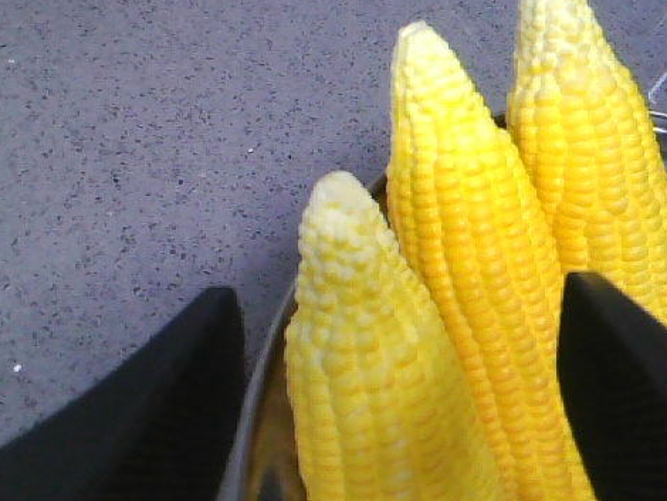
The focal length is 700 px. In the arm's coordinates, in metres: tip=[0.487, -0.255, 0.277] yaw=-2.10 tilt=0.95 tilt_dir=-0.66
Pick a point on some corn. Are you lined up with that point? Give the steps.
Corn: pixel (393, 444)
Going straight down, the gripper lands at: (363, 376)
Offset right in the picture ≈ 0.008 m
Offset up in the picture ≈ -0.012 m
Picture right, in the arm's axes = (cos(yaw), sin(yaw)) = (cos(-2.10), sin(-2.10)) = (-0.505, -0.863)
Picture up, in the arm's axes = (-sin(yaw), cos(yaw)) = (0.863, -0.505)
Move = offset right × picture right + offset up × picture up = 0.008 × (-0.505, -0.863) + (-0.012) × (0.863, -0.505) = (-0.014, -0.001) m
Target = tip + move = (0.487, -0.255) + (-0.014, -0.001) = (0.473, -0.256) m
Length of the move = √((-0.014)² + (-0.001)²) = 0.014 m
Lined up (within 0.02 m)? 0.014 < 0.02, so yes
